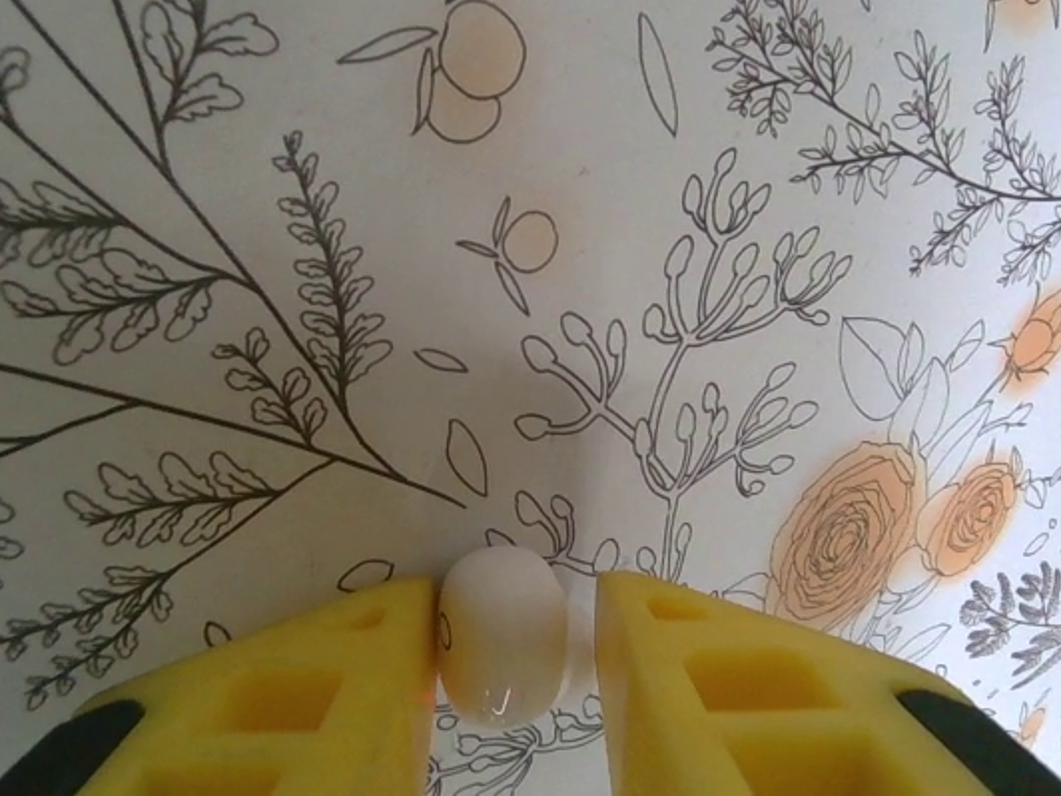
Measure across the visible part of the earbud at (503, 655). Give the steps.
Physical size ≈ 2.2 cm
Opposite edges: (503, 545), (503, 727)
Apparent size = 727 - 545 = 182 px
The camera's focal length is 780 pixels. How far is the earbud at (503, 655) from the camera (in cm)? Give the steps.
Distance = focal length · physical size / apparent size = 780 · 2.2 / 182 = 9.4 cm
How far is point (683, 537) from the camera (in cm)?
11.3
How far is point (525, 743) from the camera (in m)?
0.110
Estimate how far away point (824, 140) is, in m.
0.101
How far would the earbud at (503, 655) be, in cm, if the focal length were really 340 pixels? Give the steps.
Distance = focal length · physical size / apparent size = 340 · 2.2 / 182 = 4.1 cm
